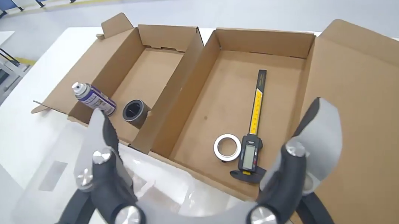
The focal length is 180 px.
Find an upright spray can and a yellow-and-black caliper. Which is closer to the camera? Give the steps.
Upright spray can: at (91, 95), depth ≈ 39.9 cm
Yellow-and-black caliper: at (254, 127), depth ≈ 33.2 cm
Compare the depths: 33.2 < 39.9
Answer: yellow-and-black caliper
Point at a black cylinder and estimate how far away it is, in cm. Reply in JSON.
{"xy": [135, 112], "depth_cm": 38.1}
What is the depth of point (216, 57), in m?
0.457
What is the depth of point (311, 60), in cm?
30.5
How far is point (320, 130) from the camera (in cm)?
8.3
